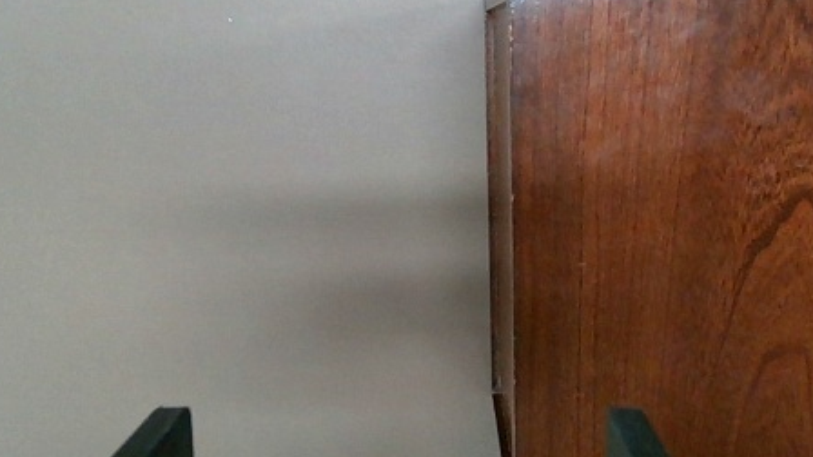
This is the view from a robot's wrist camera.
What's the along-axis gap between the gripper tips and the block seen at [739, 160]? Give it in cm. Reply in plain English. Projected onto the approach axis, the distance from the fingertips to the block seen at [739, 160] comes to 21.3 cm.
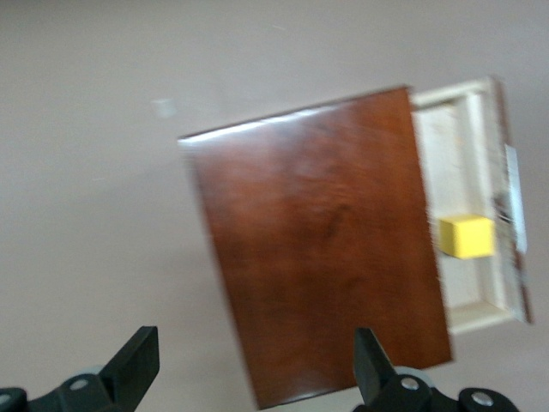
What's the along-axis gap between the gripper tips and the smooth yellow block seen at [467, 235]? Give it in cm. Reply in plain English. Projected onto the approach axis, the distance from the fingertips to the smooth yellow block seen at [467, 235] comes to 26.8 cm.
